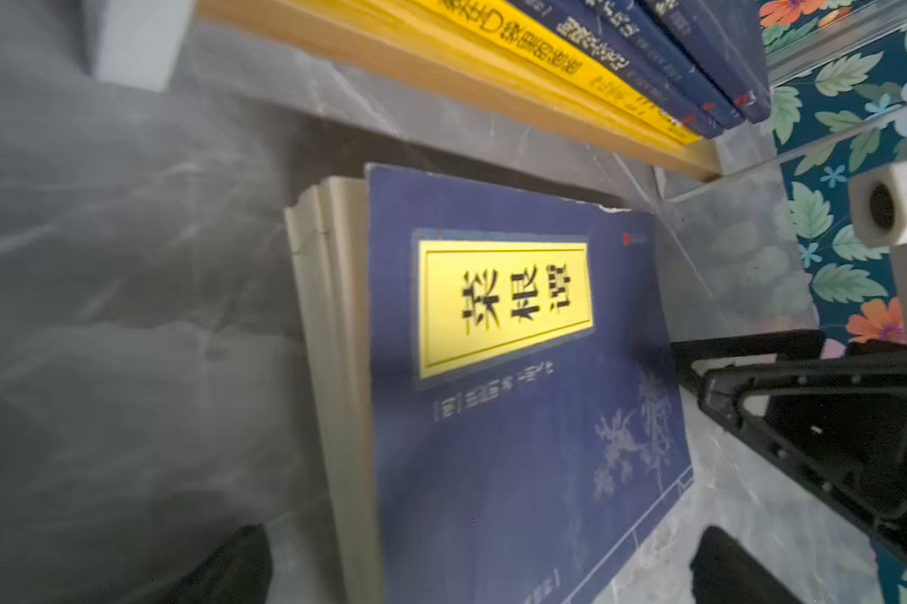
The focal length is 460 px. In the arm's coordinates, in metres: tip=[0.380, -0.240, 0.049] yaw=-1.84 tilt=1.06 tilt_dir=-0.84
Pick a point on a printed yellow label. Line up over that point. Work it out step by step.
Printed yellow label: at (503, 303)
Spot straight below the gripper: (446, 552)
Error right in the picture ≈ 0.012 m
Error up in the picture ≈ 0.055 m
Picture right, in the arm's axes = (cos(yaw), sin(yaw)) = (cos(-1.84), sin(-1.84)) = (-0.266, -0.964)
Picture up, in the arm's axes = (-sin(yaw), cos(yaw)) = (0.964, -0.266)
Move = error right × picture right + error up × picture up = 0.012 × (-0.266, -0.964) + 0.055 × (0.964, -0.266) = (0.050, -0.026) m
Goal = tip + move = (0.380, -0.240) + (0.050, -0.026) = (0.430, -0.266) m
Distance to move = √(0.050² + (-0.026)²) = 0.056 m
Lined up already (within 0.02 m)? 0.056 ≥ 0.02, so no
